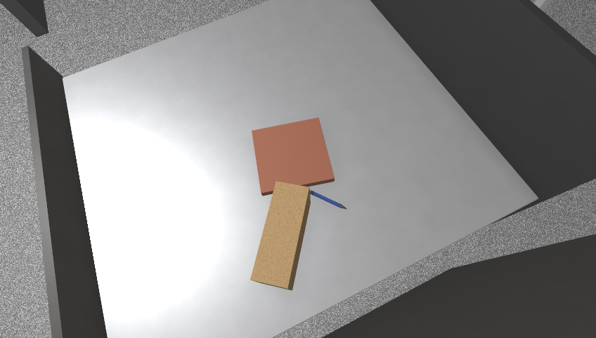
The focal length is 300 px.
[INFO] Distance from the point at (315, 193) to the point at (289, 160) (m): 0.115
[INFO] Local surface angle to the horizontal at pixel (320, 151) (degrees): 0
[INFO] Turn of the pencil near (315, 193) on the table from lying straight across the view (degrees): 27
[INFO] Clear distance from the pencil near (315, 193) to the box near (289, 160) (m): 0.013
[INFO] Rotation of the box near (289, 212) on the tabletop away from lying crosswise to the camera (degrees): 78
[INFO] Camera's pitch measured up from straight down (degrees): 24
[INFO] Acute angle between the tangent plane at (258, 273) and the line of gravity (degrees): 90
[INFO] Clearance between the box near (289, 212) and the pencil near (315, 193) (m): 0.021
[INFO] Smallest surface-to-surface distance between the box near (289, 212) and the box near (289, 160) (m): 0.015
